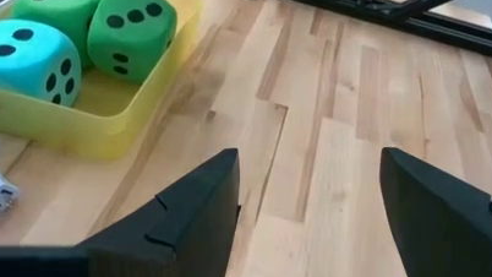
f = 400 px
### how far the green die near (134, 21) from gripper fingers
Give it in cm. Round it.
37 cm

